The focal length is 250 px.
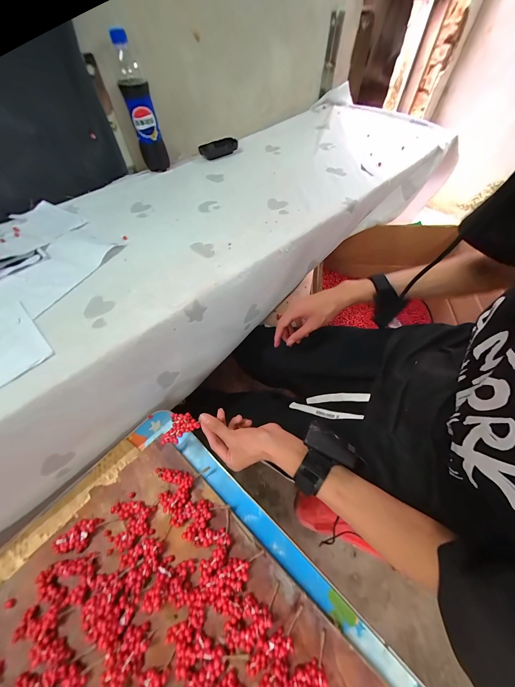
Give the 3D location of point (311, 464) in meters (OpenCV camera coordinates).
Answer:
(0.073, 0.165, 0.338)

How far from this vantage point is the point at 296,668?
0.298 m

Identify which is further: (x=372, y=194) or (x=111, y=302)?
(x=372, y=194)

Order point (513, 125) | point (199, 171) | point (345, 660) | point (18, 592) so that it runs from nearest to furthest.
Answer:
1. point (345, 660)
2. point (18, 592)
3. point (199, 171)
4. point (513, 125)

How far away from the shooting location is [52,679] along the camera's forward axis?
0.953 feet

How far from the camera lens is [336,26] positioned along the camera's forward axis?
82.2 centimetres

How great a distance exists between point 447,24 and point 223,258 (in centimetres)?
205.5

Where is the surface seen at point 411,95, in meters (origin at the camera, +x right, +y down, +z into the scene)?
(0.939, -1.508, 1.518)

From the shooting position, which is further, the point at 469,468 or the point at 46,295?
the point at 46,295

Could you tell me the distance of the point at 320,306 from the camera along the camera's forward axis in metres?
0.450

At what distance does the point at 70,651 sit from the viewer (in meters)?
0.308

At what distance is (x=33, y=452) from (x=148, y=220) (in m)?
0.463

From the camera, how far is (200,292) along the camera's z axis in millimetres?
403

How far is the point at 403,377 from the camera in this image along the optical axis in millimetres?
374

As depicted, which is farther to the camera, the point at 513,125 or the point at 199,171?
the point at 513,125

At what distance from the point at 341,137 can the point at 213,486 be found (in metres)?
0.999

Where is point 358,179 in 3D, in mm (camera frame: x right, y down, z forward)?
(249, -402, 613)

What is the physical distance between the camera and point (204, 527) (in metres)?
0.366

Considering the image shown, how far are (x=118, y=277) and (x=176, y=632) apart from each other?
0.499m

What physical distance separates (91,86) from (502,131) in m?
2.076

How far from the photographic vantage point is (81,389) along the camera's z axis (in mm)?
338

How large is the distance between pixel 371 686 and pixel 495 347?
417 millimetres

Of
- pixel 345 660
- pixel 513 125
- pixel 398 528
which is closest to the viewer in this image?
pixel 398 528
